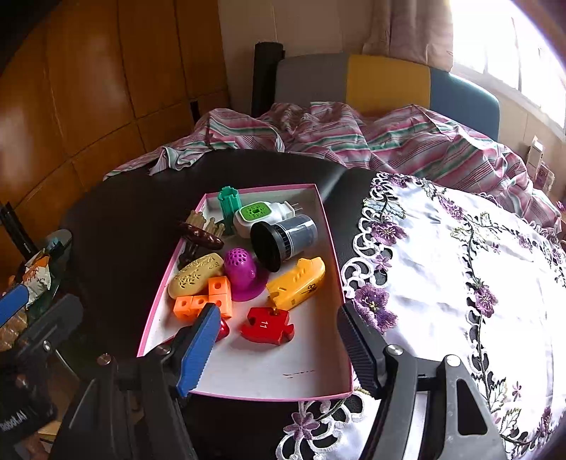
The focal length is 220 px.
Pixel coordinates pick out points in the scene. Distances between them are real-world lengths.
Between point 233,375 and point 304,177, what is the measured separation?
384mm

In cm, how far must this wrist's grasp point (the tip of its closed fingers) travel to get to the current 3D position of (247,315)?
9.8

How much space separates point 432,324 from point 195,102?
4.750 feet

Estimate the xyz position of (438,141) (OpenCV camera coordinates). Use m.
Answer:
(0.481, -0.318, 0.463)

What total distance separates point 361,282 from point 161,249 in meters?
0.29

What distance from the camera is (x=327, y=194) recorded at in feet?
1.25

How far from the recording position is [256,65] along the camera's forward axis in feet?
2.99

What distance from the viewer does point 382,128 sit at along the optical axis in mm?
591

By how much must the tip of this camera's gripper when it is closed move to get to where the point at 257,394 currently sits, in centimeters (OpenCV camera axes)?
(-1.9, 9.0, 2.7)

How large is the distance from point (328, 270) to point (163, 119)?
1.19 m

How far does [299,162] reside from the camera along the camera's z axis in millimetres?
490

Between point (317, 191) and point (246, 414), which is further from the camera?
point (317, 191)

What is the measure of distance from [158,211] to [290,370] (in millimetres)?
388

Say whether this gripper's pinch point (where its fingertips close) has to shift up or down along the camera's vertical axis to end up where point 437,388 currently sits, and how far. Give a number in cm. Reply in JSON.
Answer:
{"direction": "down", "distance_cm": 1.6}

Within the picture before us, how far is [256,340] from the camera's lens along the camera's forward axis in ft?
0.62

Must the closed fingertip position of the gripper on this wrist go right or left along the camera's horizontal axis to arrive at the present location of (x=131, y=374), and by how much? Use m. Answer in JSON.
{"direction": "left", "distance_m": 0.055}

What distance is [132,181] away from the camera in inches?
21.99

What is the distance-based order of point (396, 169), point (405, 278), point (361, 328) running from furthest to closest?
point (396, 169) → point (405, 278) → point (361, 328)

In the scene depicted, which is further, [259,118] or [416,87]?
[259,118]

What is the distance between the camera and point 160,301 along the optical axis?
208 mm

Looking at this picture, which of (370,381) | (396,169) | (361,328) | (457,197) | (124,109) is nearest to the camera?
(370,381)

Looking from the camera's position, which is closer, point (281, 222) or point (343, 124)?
point (281, 222)

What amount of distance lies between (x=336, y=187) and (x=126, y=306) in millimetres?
407

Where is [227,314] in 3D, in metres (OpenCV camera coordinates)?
(-0.050, 0.066, 0.203)

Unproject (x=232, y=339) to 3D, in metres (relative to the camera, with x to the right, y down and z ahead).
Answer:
(-0.044, 0.091, 0.196)

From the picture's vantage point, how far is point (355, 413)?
0.14m

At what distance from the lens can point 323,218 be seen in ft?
0.90
